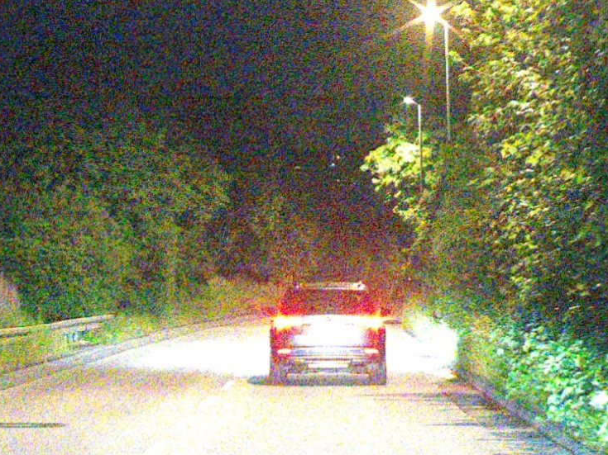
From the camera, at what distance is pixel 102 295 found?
66976 millimetres

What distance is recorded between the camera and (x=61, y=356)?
5216cm

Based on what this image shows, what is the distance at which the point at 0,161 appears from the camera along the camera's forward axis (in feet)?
251

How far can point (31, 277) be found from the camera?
62.5m

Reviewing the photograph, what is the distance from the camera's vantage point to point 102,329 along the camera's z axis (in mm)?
64340
